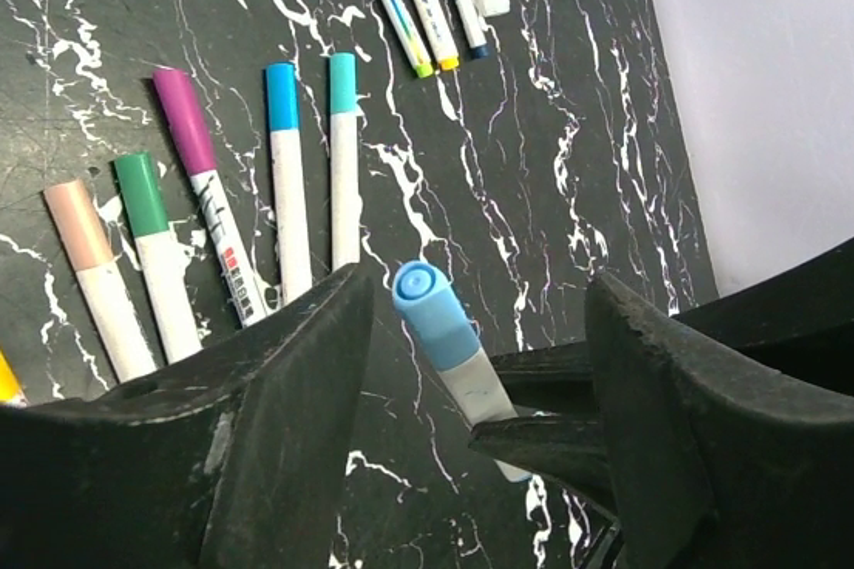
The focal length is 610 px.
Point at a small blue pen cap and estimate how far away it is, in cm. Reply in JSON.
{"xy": [423, 297], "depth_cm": 13.2}
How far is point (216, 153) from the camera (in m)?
0.253
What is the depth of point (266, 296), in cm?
26.5
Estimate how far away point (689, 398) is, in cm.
7.4
